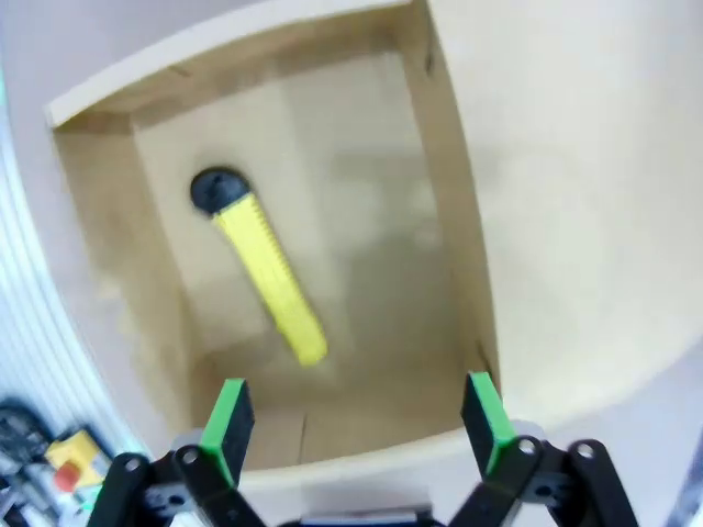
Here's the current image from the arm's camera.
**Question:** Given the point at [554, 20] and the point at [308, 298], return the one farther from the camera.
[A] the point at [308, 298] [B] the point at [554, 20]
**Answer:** A

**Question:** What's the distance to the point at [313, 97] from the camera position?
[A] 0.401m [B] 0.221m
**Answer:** B

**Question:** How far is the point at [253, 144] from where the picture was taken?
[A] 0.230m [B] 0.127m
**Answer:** A

